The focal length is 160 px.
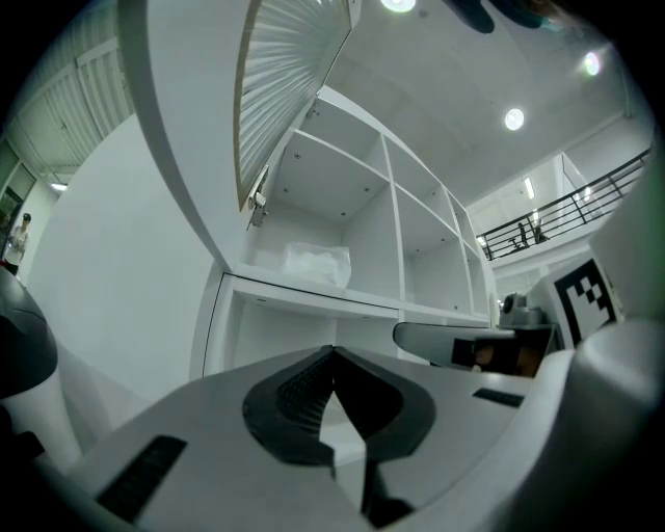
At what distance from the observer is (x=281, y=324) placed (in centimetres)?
38.2

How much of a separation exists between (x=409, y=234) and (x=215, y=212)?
0.613m

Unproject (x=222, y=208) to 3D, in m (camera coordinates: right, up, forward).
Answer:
(-0.075, 0.041, 0.092)

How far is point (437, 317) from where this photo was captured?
13.52 inches

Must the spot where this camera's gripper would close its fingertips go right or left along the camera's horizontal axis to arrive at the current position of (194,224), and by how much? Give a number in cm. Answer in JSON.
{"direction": "left", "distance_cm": 8.9}

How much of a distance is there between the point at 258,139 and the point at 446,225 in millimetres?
602

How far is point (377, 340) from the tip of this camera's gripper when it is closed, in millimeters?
209

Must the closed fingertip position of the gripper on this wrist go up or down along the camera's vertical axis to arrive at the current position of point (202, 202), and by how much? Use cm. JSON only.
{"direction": "up", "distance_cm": 8.7}

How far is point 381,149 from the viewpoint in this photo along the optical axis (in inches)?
17.56

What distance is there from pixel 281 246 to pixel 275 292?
0.287 meters

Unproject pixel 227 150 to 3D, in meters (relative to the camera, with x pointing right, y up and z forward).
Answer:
(-0.060, 0.067, 0.067)

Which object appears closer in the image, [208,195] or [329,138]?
[208,195]

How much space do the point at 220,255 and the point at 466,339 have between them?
19.9 centimetres

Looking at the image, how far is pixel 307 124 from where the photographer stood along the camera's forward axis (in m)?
0.473

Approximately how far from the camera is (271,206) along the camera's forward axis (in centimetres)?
45.1

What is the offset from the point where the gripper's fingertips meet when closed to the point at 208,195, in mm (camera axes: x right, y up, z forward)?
(-75, 92, -43)

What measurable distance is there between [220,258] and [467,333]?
206 mm

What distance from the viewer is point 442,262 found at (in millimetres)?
570

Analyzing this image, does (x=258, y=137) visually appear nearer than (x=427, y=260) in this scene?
Yes

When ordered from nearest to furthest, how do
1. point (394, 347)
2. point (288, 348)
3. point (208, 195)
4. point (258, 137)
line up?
point (208, 195)
point (258, 137)
point (394, 347)
point (288, 348)

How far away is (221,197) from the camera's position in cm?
8.5

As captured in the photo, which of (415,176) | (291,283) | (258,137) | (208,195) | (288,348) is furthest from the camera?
(415,176)

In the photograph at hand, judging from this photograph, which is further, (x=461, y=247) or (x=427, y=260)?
(x=427, y=260)

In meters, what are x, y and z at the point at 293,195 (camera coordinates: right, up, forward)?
(-0.120, 0.221, 0.453)

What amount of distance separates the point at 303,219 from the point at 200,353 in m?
0.448

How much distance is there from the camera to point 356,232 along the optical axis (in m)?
0.468

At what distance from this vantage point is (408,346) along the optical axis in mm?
122
